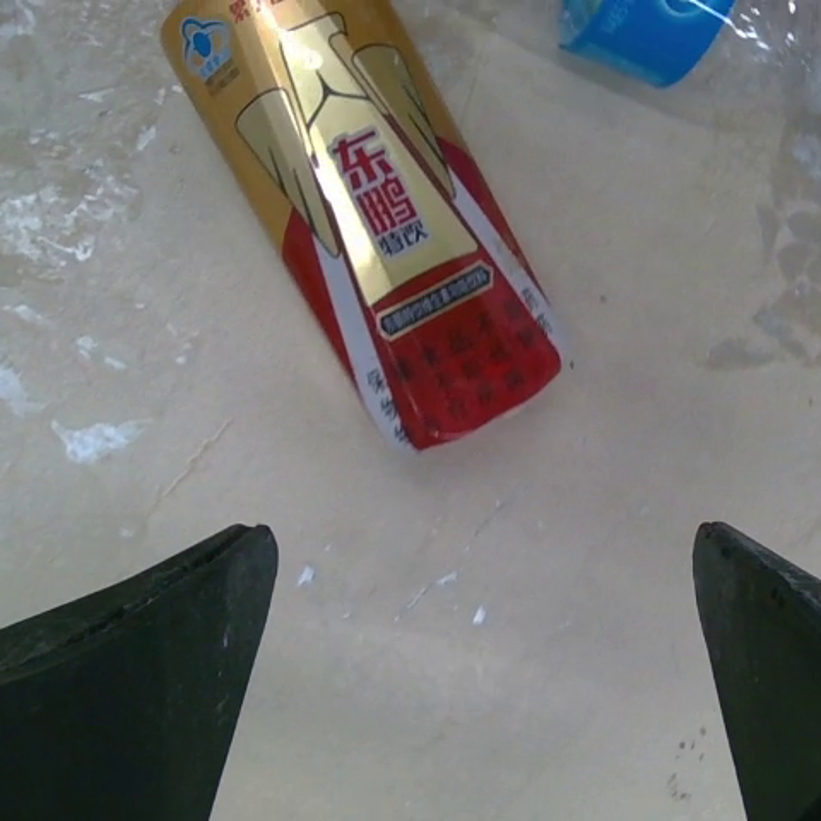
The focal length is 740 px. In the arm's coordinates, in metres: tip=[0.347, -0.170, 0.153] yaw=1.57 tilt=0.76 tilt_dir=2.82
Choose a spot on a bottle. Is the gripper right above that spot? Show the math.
Bottle: pixel (741, 52)
Going straight down, the gripper lands at: (417, 464)
Error right in the picture ≈ 0.134 m
Error up in the picture ≈ 0.148 m
Picture right, in the arm's axes = (cos(yaw), sin(yaw)) = (cos(1.57), sin(1.57)) = (0.001, 1.000)
Picture up, in the arm's axes = (-sin(yaw), cos(yaw)) = (-1.000, 0.001)
Move = error right × picture right + error up × picture up = 0.134 × (0.001, 1.000) + 0.148 × (-1.000, 0.001) = (-0.148, 0.134) m
Goal = tip + move = (0.347, -0.170) + (-0.148, 0.134) = (0.199, -0.036) m
Distance to move = √((-0.148)² + 0.134²) = 0.200 m
Lined up (within 0.02 m)? 0.200 ≥ 0.02, so no
